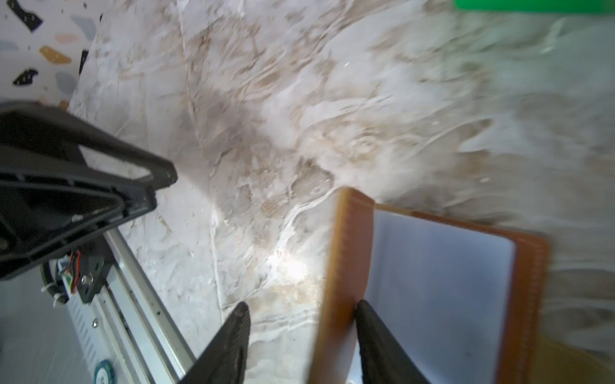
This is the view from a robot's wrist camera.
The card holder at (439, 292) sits 7.6 cm from the gripper's fingertips.
